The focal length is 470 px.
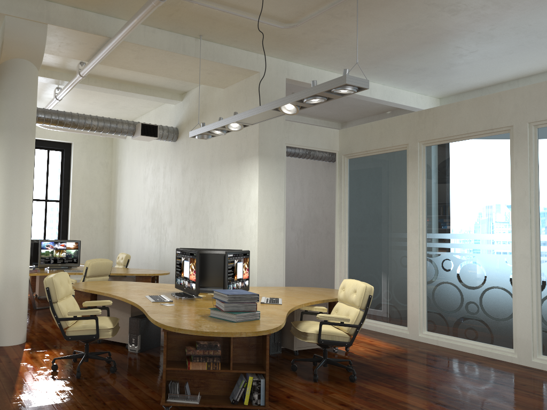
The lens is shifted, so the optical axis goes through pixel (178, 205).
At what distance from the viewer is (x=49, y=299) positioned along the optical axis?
4.81 metres

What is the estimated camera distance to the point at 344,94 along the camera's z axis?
15.4 feet

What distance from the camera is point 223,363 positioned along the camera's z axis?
4.06 meters

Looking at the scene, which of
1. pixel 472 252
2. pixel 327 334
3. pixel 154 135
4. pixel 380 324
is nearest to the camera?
pixel 327 334

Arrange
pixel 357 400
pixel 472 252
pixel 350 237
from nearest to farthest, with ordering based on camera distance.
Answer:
pixel 357 400 < pixel 472 252 < pixel 350 237

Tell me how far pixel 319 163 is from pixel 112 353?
29.5 ft

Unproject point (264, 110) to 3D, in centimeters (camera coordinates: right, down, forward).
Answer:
(97, -108, 538)

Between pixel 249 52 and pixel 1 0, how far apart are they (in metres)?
3.78

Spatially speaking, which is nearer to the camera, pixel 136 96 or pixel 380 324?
pixel 380 324

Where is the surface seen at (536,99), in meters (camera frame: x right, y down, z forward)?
(4.33, -1.28, 5.74)

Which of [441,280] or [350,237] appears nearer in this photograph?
[441,280]

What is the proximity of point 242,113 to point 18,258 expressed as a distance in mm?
3370

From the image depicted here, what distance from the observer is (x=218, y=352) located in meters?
3.85

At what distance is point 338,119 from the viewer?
38.8 feet

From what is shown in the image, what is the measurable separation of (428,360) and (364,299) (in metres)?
1.77

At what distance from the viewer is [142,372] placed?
501 centimetres

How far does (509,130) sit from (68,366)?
241 inches

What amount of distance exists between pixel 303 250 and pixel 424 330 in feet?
21.0

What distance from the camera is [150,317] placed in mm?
4150

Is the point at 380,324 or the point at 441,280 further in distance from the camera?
the point at 380,324

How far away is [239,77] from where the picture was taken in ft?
26.2

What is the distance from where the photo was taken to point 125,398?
4.21m

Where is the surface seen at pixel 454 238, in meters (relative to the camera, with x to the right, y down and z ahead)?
(3.85, 0.47, 6.61)
